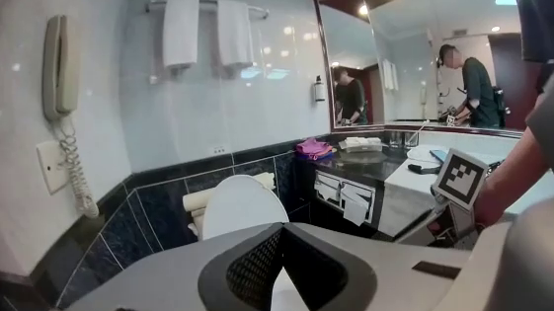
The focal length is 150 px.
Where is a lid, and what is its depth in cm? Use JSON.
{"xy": [243, 202], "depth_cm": 54.0}
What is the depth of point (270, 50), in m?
0.73
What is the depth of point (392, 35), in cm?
75.1
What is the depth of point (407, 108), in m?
0.80
